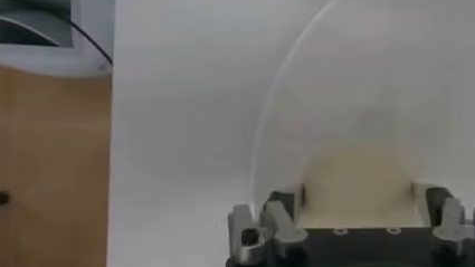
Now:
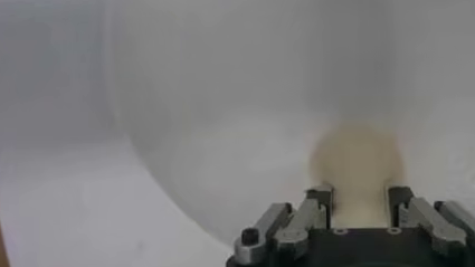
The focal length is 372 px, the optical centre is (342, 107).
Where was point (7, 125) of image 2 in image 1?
[137, 197]
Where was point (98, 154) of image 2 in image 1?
[215, 243]
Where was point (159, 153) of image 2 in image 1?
hidden
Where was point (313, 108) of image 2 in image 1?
hidden
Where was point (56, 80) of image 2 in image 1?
[193, 162]
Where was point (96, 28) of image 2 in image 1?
[243, 117]
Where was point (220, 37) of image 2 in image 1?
[361, 147]
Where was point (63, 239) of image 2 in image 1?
out of view
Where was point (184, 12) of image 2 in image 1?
[332, 117]
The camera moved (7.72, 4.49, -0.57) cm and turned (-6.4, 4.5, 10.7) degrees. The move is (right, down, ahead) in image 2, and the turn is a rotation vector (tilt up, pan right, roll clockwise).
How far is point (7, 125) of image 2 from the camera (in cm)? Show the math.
Match in image 1: (137, 197)
Lens distortion: small
Without the rotation = (137, 197) rotated by (6.4, -4.5, -10.7) degrees = (121, 197)
Parallax in x = 121 − 7 = 114 px
Pixels from centre = 121 − 342 = -221 px
Depth = (focal length × move right − pixels from centre × move ahead) ÷ parallax = (372 × 7.72 − (-221) × (-0.57)) ÷ 114 = (2871.84 − 125.97) ÷ 114 = 2745.87 ÷ 114 = 24.1 cm
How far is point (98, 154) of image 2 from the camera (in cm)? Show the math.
Match in image 1: (215, 243)
Lens distortion: small
Without the rotation = (215, 243) rotated by (6.4, -4.5, -10.7) degrees = (211, 224)
Parallax in x = 211 − 98 = 113 px
Pixels from centre = 211 − 342 = -131 px
Depth = (focal length × move right − pixels from centre × move ahead) ÷ parallax = (372 × 7.72 − (-131) × (-0.57)) ÷ 113 = (2871.84 − 74.67) ÷ 113 = 2797.17 ÷ 113 = 24.8 cm
